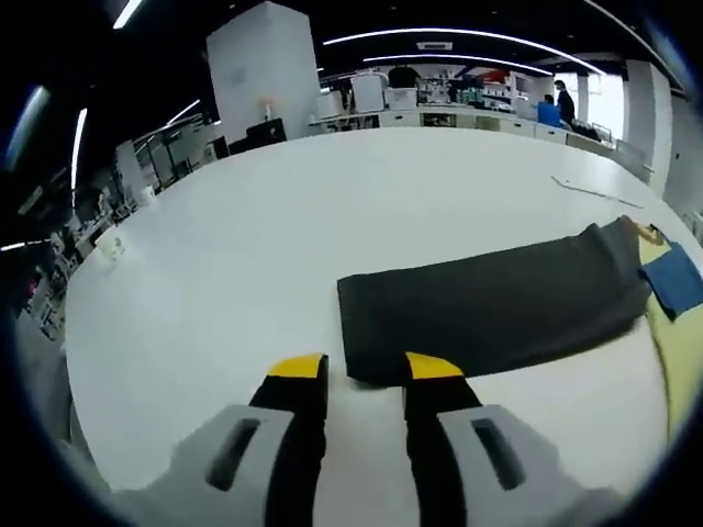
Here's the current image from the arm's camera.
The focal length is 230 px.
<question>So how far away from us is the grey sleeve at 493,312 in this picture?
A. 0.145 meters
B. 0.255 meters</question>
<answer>A.</answer>
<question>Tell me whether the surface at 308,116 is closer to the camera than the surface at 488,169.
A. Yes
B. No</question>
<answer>B.</answer>
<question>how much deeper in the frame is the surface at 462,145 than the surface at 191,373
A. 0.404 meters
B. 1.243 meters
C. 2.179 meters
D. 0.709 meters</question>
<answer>A.</answer>
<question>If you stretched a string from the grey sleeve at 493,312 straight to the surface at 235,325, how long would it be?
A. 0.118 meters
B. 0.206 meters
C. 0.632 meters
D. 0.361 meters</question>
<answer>B.</answer>
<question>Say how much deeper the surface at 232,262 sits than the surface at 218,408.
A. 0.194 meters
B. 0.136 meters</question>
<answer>B.</answer>
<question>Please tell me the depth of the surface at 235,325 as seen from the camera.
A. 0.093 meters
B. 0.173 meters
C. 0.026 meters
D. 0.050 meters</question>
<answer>B.</answer>
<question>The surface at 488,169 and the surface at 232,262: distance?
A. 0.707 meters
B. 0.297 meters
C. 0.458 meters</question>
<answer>C.</answer>
